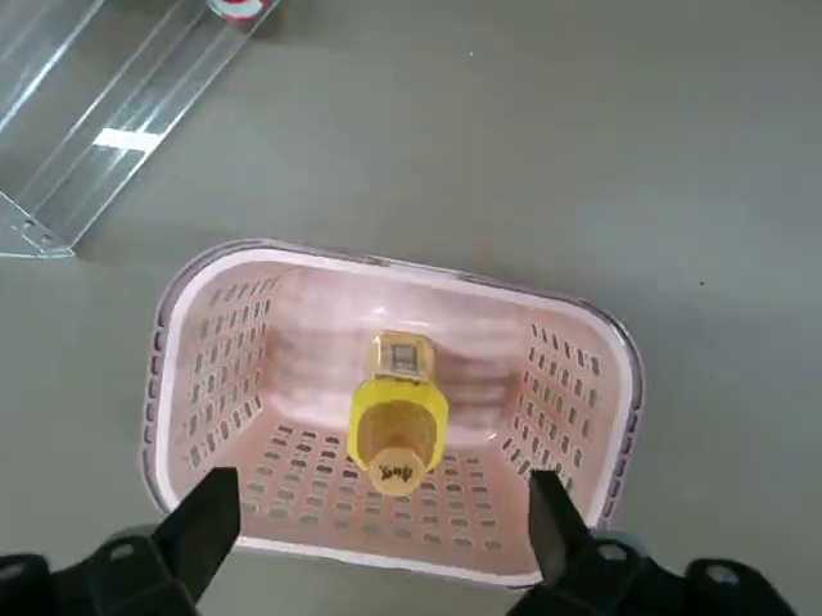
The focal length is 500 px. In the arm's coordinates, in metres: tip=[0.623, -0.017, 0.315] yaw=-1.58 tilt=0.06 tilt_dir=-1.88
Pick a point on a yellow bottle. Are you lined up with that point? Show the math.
Yellow bottle: at (400, 416)
Going straight down, the gripper lands at: (391, 321)
Error right in the picture ~ 0.005 m
Error up in the picture ~ -0.026 m
Picture right, in the arm's axes = (cos(yaw), sin(yaw)) = (cos(-1.58), sin(-1.58)) = (-0.009, -1.000)
Picture up, in the arm's axes = (-sin(yaw), cos(yaw)) = (1.000, -0.009)
Move = error right * picture right + error up * picture up = 0.005 * (-0.009, -1.000) + (-0.026) * (1.000, -0.009) = (-0.026, -0.005) m
Goal = tip + move = (0.623, -0.017) + (-0.026, -0.005) = (0.597, -0.022) m
Distance to move = sqrt((-0.026)**2 + (-0.005)**2) = 0.026 m
Lined up (within 0.02 m)? 0.026 >= 0.02, so no
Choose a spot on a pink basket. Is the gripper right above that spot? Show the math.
Pink basket: at (302, 512)
Going straight down, the gripper lands at: (391, 321)
Error right in the picture ~ -0.065 m
Error up in the picture ~ -0.118 m
Picture right, in the arm's axes = (cos(yaw), sin(yaw)) = (cos(-1.58), sin(-1.58)) = (-0.009, -1.000)
Picture up, in the arm's axes = (-sin(yaw), cos(yaw)) = (1.000, -0.009)
Move = error right * picture right + error up * picture up = -0.065 * (-0.009, -1.000) + (-0.118) * (1.000, -0.009) = (-0.117, 0.066) m
Goal = tip + move = (0.623, -0.017) + (-0.117, 0.066) = (0.506, 0.049) m
Distance to move = sqrt((-0.117)**2 + 0.066**2) = 0.134 m
Lined up (within 0.02 m)? 0.134 >= 0.02, so no
